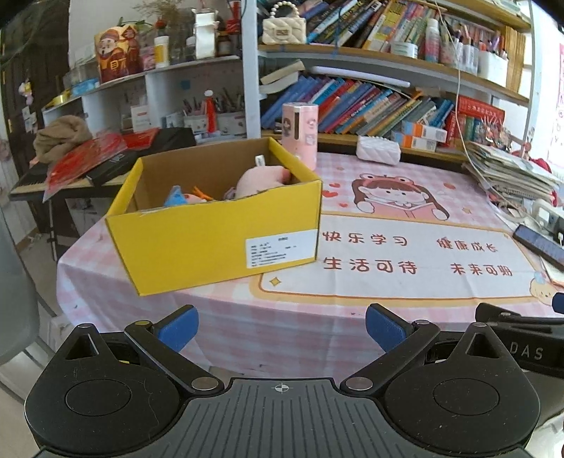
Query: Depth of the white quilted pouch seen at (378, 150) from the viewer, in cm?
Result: 64.5 cm
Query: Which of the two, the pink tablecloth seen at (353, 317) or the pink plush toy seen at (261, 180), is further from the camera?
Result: the pink plush toy
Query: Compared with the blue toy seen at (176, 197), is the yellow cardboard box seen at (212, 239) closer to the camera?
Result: yes
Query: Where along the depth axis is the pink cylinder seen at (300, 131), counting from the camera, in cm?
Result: 53.3 cm
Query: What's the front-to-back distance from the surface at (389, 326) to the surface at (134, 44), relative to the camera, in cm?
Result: 56.0 cm
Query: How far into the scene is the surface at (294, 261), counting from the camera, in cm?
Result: 33.3 cm
